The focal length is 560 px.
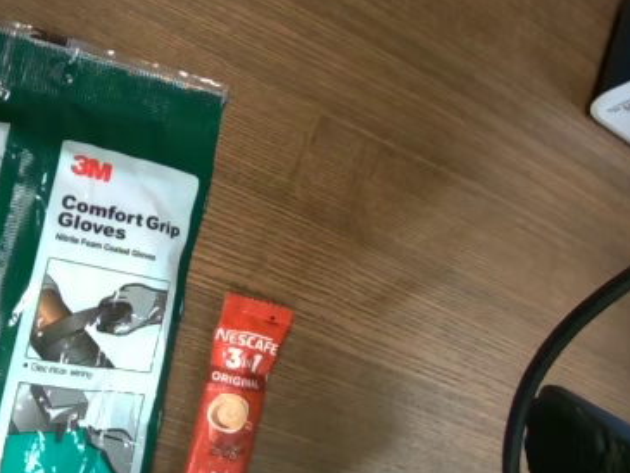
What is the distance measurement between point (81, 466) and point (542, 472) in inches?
6.99

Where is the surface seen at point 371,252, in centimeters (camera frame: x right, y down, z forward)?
(2.7, 0.8, 28.8)

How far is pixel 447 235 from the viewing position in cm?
30.9

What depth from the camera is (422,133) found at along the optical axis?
304mm

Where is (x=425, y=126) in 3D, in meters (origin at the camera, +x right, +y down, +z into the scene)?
(0.057, -0.058, 0.305)

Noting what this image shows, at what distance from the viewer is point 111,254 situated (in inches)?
8.44

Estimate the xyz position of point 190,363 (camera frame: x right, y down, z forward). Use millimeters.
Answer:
(-55, 56, 243)

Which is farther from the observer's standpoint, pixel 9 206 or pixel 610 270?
pixel 610 270

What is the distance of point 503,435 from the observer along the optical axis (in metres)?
0.321

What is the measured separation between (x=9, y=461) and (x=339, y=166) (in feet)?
0.627

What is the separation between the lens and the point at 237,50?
258mm

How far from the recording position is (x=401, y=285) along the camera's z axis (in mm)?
295

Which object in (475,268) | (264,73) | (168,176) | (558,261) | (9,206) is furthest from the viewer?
(558,261)

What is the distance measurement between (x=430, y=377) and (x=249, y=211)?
0.130m

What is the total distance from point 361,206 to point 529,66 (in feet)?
0.466

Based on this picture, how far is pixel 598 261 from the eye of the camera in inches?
14.17

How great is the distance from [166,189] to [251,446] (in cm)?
12.0

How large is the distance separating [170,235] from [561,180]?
0.239m

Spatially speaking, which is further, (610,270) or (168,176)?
(610,270)

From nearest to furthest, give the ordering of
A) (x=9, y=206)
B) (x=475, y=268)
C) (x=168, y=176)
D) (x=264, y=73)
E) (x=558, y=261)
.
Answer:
(x=9, y=206)
(x=168, y=176)
(x=264, y=73)
(x=475, y=268)
(x=558, y=261)

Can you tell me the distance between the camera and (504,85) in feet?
1.087

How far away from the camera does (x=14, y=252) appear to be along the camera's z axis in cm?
19.7

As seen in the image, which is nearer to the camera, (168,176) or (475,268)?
(168,176)
